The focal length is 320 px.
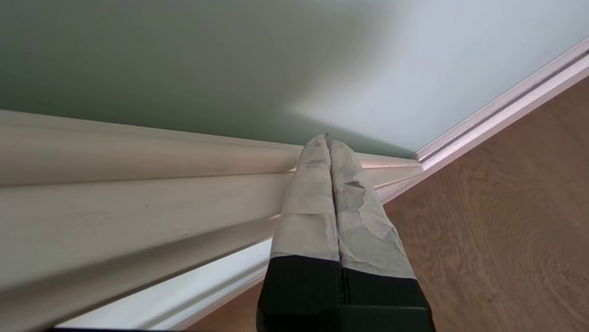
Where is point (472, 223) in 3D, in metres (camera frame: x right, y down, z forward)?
(0.388, 0.125, 0.697)

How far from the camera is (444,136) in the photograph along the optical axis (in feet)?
2.118

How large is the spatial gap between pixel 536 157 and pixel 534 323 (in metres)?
0.338

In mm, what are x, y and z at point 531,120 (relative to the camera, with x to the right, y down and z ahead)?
(489, -93, 657)

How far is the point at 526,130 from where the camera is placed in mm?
660

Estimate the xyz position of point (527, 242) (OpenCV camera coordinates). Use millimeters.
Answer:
(480, 157, 656)

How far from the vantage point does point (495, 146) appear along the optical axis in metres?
0.682

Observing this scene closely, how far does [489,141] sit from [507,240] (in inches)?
8.33

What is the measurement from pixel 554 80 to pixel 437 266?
437 mm

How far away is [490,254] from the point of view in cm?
68.2

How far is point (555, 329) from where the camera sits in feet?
2.081

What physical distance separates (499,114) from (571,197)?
0.718ft

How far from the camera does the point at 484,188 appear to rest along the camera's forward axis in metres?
0.688

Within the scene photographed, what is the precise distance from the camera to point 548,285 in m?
0.640

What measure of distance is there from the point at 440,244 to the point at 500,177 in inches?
7.58

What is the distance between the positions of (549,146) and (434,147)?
0.751 ft

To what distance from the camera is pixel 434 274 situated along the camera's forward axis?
2.385 feet

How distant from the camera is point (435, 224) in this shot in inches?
28.64
